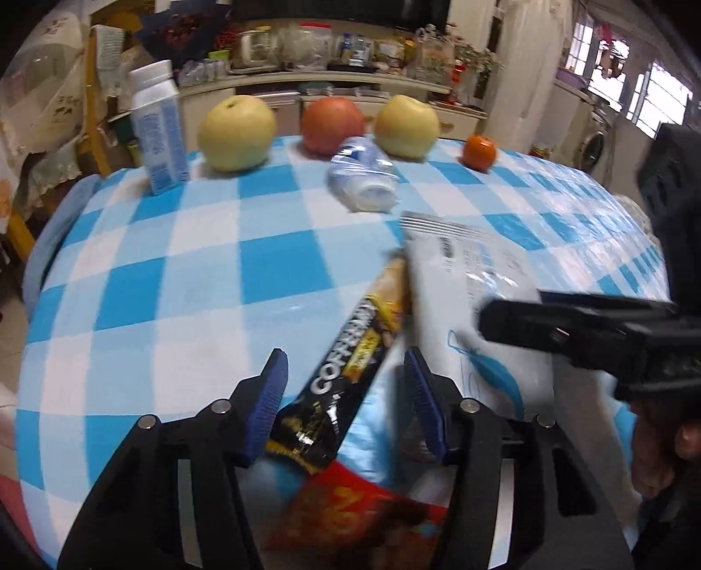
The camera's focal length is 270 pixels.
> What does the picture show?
A gripper reaches over a table with a checked cloth, holding packets, fruit and a white bottle, with a cluttered counter behind.
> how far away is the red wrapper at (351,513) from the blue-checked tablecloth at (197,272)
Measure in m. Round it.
~0.16 m.
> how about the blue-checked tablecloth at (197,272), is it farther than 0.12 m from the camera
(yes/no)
Yes.
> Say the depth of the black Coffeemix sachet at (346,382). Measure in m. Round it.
~0.11 m.
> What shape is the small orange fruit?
Round
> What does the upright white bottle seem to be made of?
Plastic
